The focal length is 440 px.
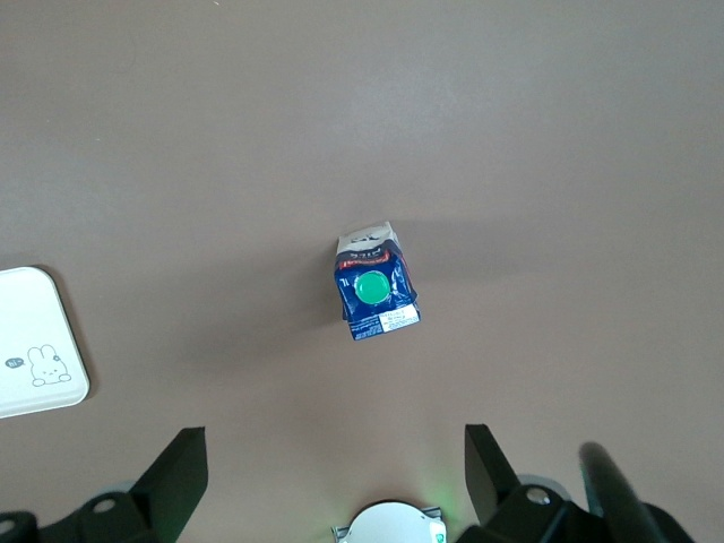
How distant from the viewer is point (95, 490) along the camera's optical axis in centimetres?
70.9

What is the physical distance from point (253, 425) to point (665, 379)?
652 millimetres

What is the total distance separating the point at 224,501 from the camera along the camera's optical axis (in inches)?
28.33

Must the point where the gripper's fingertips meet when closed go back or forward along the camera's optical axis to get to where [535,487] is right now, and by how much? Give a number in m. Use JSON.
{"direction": "back", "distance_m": 0.059}

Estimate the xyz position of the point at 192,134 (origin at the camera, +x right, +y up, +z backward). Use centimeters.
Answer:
(-23.0, 18.7, -58.3)

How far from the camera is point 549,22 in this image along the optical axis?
558mm

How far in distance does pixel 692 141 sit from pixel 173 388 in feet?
2.724

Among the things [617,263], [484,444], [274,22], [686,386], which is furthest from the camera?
[686,386]

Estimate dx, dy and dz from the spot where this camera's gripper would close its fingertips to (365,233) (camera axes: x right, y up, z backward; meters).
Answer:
(0.013, 0.111, -0.408)

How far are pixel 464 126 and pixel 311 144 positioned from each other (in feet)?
0.678

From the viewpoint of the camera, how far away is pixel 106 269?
0.624m

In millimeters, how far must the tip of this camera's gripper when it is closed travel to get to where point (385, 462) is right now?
598

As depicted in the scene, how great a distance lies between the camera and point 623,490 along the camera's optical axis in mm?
160

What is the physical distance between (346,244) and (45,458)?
0.609m

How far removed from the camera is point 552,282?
0.640 m

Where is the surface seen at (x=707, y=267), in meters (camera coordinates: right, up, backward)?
(0.506, 0.009, -0.640)

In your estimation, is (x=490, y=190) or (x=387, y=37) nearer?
(x=387, y=37)

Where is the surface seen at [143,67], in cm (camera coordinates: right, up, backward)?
(-28.7, 26.7, -56.3)

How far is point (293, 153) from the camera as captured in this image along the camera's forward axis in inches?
23.29

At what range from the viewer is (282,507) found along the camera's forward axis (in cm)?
72.4

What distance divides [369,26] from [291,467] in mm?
660

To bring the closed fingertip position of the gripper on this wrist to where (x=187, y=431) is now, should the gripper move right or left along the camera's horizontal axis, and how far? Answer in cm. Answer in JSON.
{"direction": "left", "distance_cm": 5.5}

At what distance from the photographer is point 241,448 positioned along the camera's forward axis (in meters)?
0.696

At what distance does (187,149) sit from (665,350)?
0.764m

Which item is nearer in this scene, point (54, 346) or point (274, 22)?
point (274, 22)

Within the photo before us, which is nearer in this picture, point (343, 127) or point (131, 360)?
point (343, 127)

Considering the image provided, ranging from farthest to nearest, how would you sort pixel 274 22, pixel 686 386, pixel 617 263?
pixel 686 386
pixel 617 263
pixel 274 22
